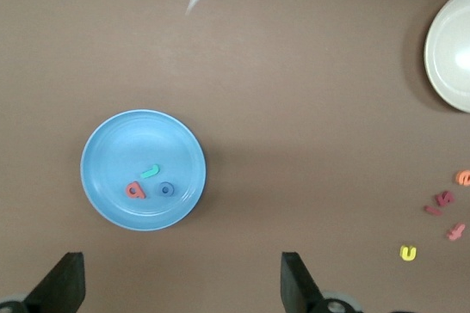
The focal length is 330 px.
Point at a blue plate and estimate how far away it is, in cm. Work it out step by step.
Position in the image: (136, 140)
Edge pixels: (81, 170), (205, 170)
Apparent span = 205 - 81 = 124 px
True span: about 19.7 cm
Distance = focal length * true span / apparent span = 330 * 19.7 / 124 = 52.4 cm
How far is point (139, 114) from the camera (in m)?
0.53
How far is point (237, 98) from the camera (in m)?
0.54
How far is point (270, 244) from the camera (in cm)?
57.5
